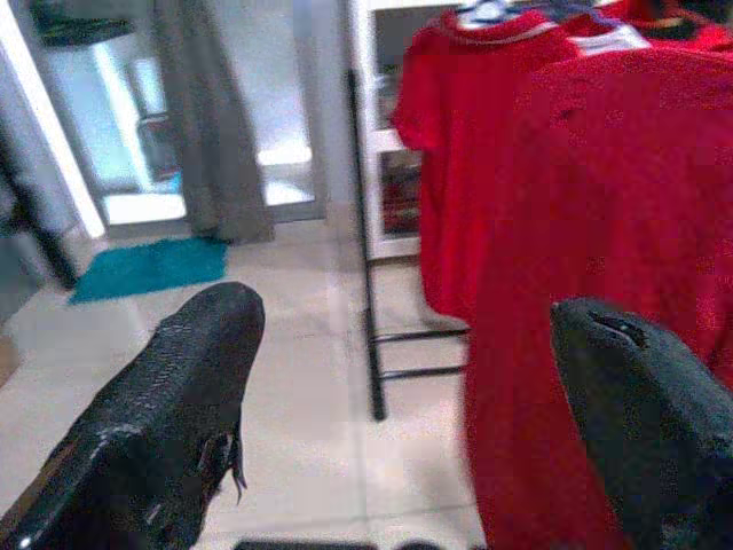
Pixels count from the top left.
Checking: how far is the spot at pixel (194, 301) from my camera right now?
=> 8.8 centimetres
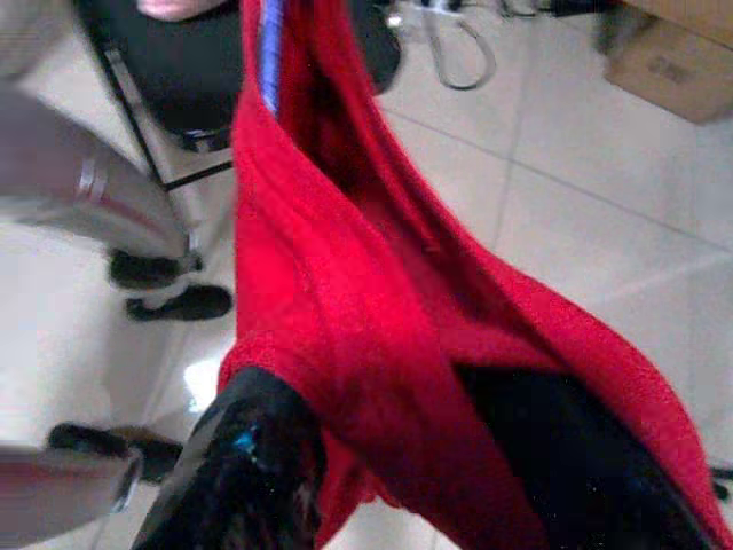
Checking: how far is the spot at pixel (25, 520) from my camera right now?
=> 35.7 centimetres
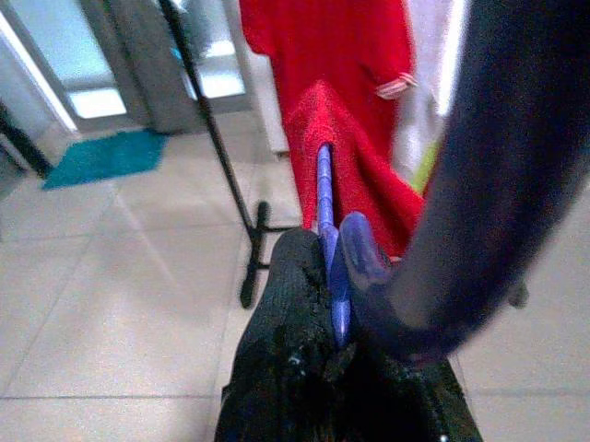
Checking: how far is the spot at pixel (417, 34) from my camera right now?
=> 53.8 centimetres
